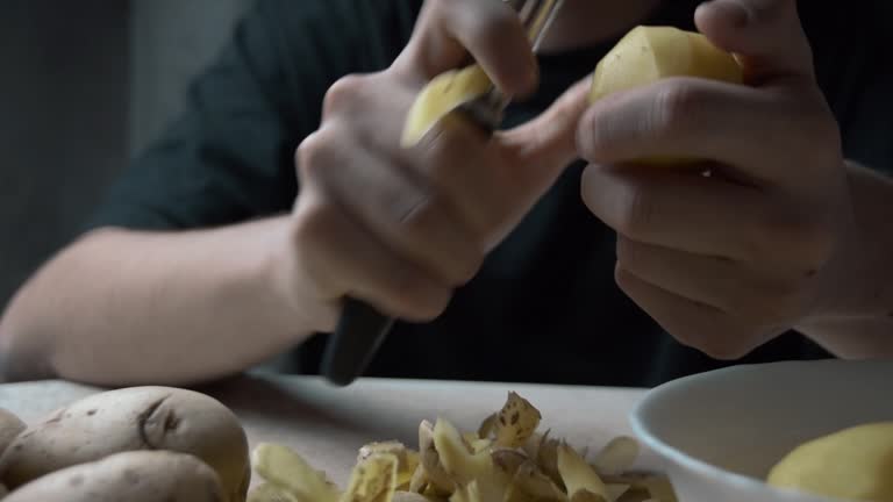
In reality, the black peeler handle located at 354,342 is 0.7 inches wide.
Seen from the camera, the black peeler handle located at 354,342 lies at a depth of 24.8 inches.
